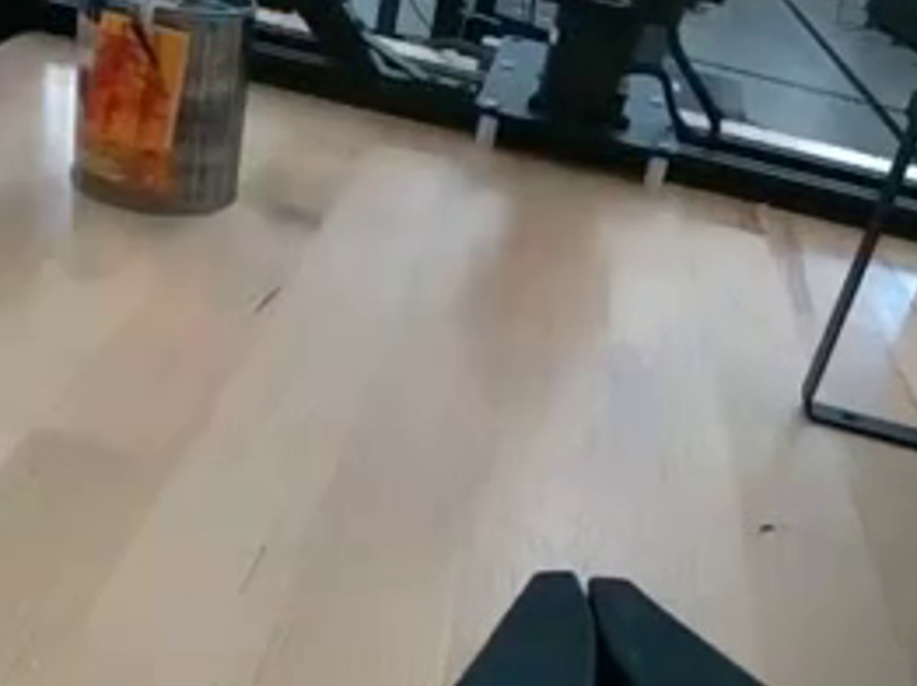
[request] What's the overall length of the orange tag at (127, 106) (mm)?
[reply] 67 millimeters.
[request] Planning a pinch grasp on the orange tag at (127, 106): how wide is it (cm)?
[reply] 4.0 centimeters wide.
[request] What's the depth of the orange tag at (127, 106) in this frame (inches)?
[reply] The camera is 18.8 inches from the orange tag at (127, 106).
